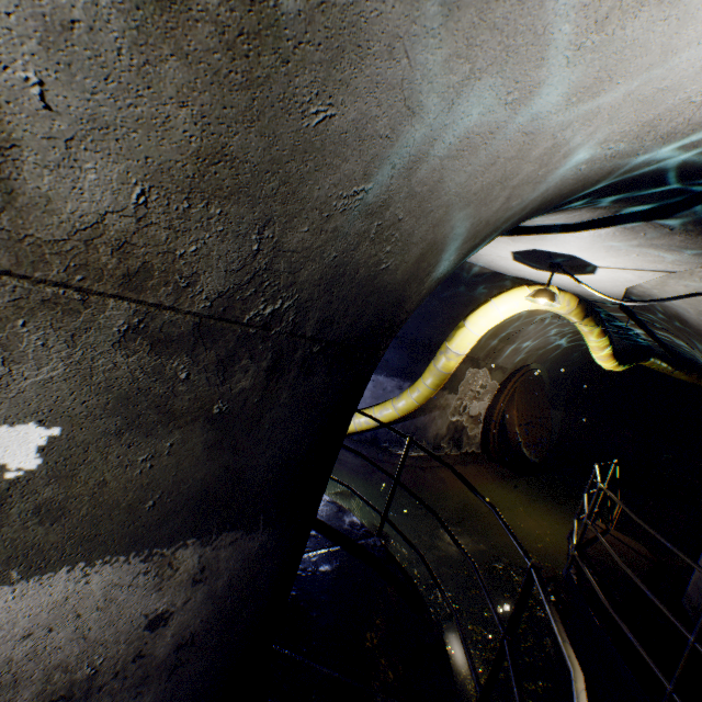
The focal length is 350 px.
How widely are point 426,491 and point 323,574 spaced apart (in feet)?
15.7

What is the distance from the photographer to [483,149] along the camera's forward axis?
3.82 feet

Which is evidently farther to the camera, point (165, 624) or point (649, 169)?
point (649, 169)

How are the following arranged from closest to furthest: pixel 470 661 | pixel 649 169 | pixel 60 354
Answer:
pixel 60 354, pixel 649 169, pixel 470 661

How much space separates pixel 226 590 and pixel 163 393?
1091mm

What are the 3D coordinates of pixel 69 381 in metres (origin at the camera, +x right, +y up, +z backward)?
(-0.75, -0.08, -0.94)

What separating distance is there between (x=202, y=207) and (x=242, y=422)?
0.78 meters

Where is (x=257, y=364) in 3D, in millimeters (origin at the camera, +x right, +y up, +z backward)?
(-339, -50, -1270)

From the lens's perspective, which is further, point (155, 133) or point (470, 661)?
point (470, 661)

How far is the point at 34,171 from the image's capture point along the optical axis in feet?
2.32

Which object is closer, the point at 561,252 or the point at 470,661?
the point at 470,661

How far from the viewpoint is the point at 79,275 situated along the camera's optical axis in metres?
0.85

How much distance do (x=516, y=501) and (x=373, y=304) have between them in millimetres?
9221

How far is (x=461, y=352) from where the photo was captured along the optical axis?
236 inches

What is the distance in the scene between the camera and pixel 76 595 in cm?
116

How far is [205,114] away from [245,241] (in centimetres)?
31

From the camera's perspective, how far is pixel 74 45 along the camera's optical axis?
63 cm

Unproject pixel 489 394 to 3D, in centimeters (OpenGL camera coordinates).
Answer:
(370, -116, -937)

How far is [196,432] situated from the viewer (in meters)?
1.23

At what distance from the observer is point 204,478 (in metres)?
1.32

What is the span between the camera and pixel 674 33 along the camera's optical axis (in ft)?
3.30

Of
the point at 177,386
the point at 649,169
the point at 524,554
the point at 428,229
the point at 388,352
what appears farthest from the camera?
the point at 388,352

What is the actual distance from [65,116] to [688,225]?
12.1 feet
